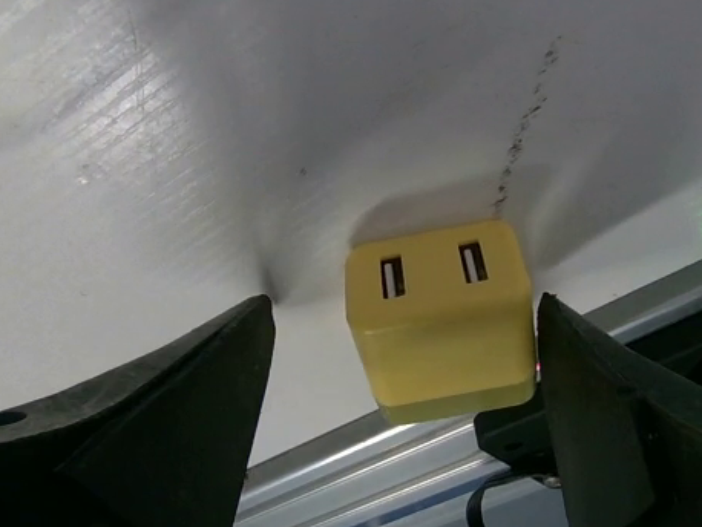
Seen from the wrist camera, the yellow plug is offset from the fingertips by 0.01 m to the right.
